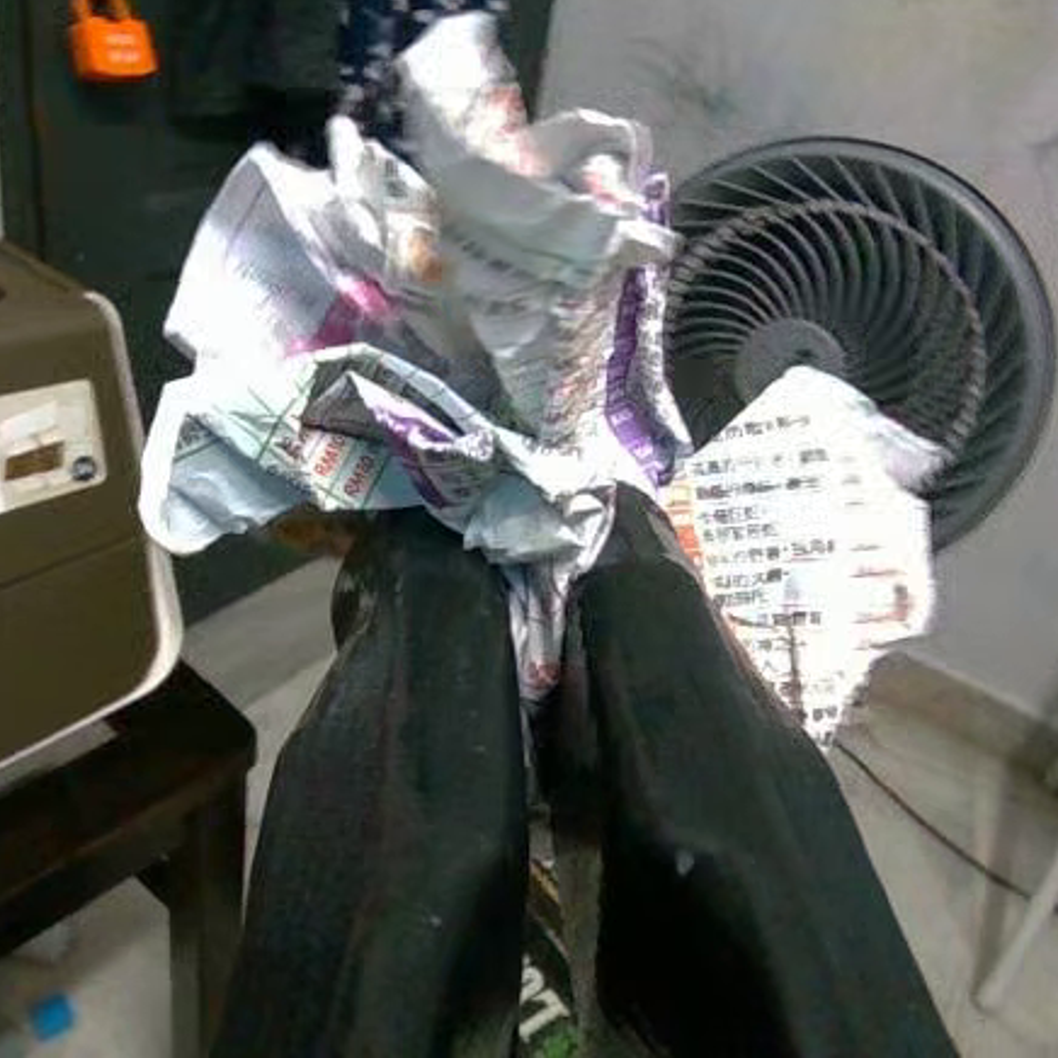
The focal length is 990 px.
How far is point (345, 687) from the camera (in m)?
0.065
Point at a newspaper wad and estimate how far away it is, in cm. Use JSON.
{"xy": [433, 336], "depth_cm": 8.2}
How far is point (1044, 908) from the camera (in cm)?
93.9
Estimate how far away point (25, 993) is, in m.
0.864
